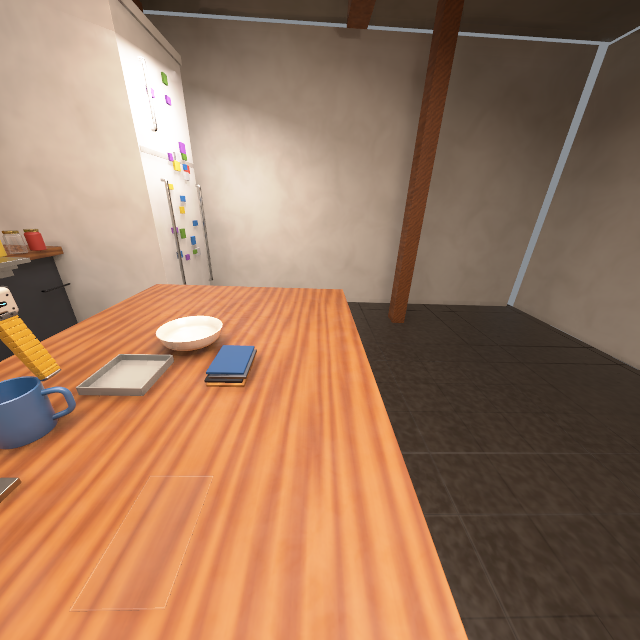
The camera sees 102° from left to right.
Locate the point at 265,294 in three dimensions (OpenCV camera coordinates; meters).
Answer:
(-0.266, -0.125, 1.250)

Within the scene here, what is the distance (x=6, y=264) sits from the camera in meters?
1.477

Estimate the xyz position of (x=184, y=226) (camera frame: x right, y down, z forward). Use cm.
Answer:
(-134.5, -92.8, 254.2)

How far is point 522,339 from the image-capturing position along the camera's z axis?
292.9cm

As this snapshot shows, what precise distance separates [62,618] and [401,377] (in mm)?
2146

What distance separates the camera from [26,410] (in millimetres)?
434

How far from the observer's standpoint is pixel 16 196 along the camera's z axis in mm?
1960

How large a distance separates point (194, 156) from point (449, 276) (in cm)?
370.9

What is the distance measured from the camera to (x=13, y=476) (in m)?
0.399

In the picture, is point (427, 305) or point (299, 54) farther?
point (427, 305)

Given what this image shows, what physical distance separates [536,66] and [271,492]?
4.594 meters

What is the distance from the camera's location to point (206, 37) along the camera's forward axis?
2.647 m

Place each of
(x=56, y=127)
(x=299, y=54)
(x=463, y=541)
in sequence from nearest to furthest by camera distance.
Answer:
(x=463, y=541) < (x=56, y=127) < (x=299, y=54)

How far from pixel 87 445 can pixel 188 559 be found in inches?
11.63

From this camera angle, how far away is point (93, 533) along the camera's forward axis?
336mm

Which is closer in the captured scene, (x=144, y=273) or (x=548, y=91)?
(x=144, y=273)

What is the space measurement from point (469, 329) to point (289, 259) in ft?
8.181

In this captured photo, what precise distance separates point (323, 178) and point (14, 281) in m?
3.023

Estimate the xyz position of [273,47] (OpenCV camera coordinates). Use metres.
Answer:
(-0.489, -2.864, 2.691)

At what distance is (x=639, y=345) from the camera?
2.432 meters

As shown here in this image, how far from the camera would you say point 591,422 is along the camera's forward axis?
1.783m

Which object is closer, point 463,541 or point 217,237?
point 463,541

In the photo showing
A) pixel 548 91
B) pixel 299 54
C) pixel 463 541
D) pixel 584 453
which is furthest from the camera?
pixel 548 91
